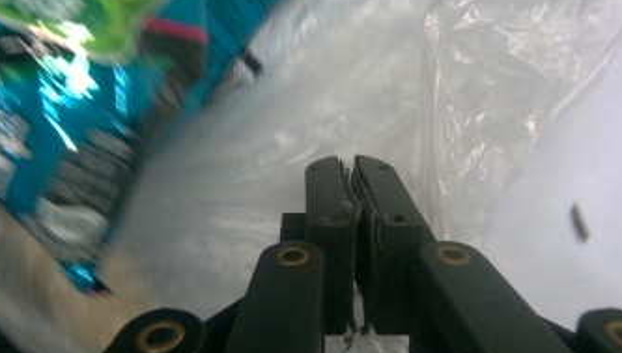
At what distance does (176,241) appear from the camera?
109 mm

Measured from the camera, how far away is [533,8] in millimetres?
128

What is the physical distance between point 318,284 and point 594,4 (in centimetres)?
13.8

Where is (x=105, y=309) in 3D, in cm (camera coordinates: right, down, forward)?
(-5.3, 3.4, 10.4)

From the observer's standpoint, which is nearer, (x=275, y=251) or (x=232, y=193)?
(x=275, y=251)

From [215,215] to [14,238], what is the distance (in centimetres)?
5.8

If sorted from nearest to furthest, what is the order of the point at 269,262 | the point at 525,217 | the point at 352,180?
the point at 269,262 < the point at 352,180 < the point at 525,217

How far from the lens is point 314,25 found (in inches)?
4.73

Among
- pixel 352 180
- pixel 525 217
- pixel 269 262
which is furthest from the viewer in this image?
pixel 525 217

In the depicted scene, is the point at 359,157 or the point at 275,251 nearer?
the point at 275,251

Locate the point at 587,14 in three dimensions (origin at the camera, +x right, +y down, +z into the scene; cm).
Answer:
(9.0, -5.3, 13.0)

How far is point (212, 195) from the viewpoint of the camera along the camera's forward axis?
112 millimetres

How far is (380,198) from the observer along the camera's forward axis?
3.25 inches

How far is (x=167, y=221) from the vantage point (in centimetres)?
11.1

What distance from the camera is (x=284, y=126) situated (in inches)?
4.53

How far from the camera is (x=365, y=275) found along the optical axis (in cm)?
8.0

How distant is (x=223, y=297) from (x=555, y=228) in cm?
9.5

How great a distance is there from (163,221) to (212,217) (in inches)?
0.53

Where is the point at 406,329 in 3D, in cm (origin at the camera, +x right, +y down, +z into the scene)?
(1.8, 2.8, 7.6)

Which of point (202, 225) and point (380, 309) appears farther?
point (202, 225)

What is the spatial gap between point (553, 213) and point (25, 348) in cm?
15.0

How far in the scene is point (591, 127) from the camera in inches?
4.81

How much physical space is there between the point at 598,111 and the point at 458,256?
0.293 feet
